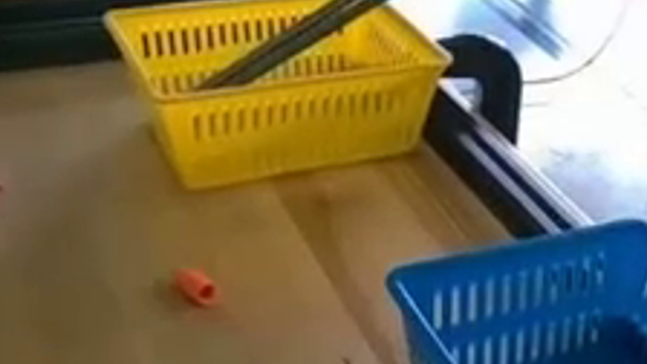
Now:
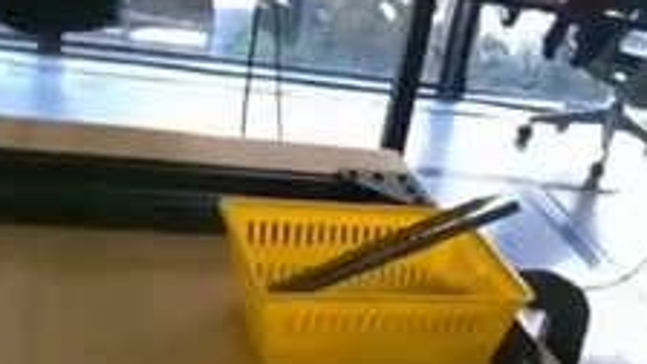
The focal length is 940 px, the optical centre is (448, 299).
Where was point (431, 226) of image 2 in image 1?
[338, 7]
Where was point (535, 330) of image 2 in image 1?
[466, 100]
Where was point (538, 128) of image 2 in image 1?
out of view
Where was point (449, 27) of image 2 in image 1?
out of view
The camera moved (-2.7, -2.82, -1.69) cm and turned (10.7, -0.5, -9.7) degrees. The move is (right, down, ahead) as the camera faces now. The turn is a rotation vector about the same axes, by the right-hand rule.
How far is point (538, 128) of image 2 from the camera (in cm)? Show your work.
Same point in image 1: out of view, so can't triangulate
Estimated depth ~ 375.6 cm
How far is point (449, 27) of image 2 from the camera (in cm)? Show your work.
Same point in image 1: out of view, so can't triangulate
Estimated depth ~ 364.1 cm
